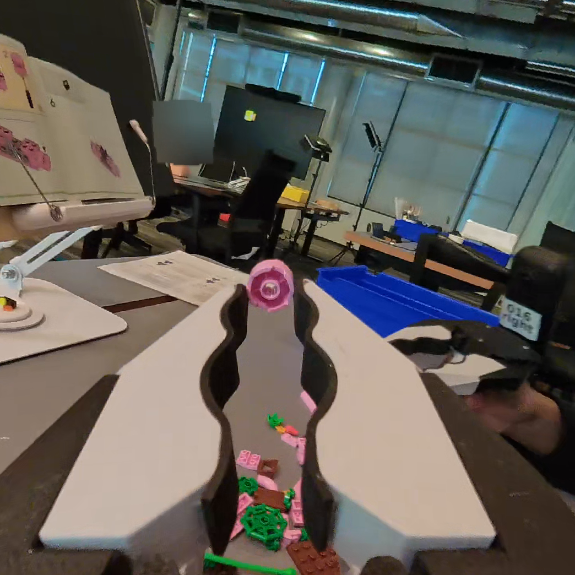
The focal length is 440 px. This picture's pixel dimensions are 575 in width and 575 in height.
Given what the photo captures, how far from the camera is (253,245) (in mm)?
2762

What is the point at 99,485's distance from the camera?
67 mm

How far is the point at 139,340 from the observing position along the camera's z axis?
1.581ft

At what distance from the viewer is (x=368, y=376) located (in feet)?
0.305

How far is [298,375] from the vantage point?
519 millimetres

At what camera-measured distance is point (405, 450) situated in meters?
0.076
